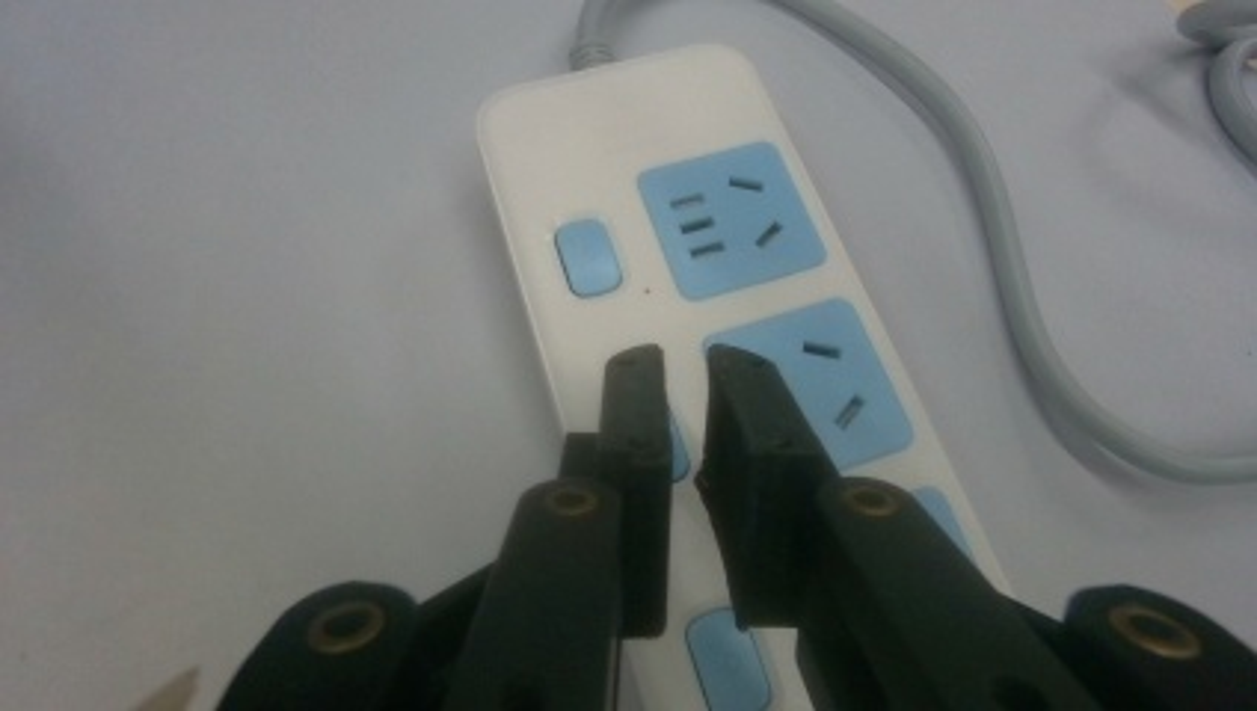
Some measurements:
[request] Looking at the blue button at column 582, row 241, how wide is it in mm? Roughly is fine.
[reply] 10
